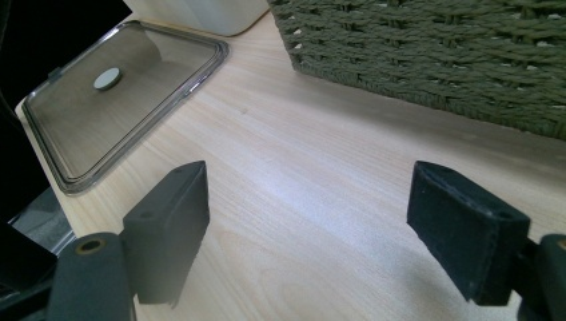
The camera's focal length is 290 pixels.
From the camera's viewpoint, the farther of the surface at <543, 23> and the basket wall near <433, 54> is the basket wall near <433, 54>.
Comparing the surface at <188, 94> and the surface at <183, 19>, the smaller distance from the camera belongs to the surface at <188, 94>.
Seen from the camera, the surface at <214, 107> lies at a depth of 0.245 m.
The photo places the surface at <179, 249> at a depth of 0.076 m.
The scene depth at the surface at <168, 52> is 0.340 m.
The camera sees the surface at <421, 218> at a depth of 0.090 m.
The real-world distance between the surface at <421, 218> and the basket wall near <433, 54> is approximately 0.092 m.
